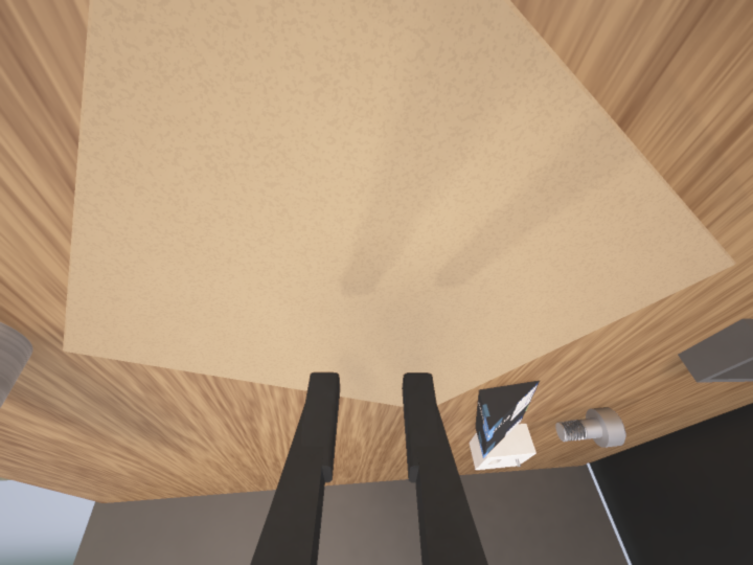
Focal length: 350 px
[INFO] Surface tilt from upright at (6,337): 0°
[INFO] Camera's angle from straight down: 52°
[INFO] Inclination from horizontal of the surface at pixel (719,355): 90°
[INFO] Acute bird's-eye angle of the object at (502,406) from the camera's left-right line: 79°
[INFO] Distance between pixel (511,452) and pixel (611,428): 10.2 centimetres
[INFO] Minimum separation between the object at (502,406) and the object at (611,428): 3.4 centimetres
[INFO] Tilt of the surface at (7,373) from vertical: 0°
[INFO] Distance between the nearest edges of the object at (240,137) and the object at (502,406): 5.4 centimetres
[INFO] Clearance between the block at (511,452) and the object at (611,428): 3.0 centimetres
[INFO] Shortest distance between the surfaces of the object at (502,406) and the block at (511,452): 0.8 centimetres
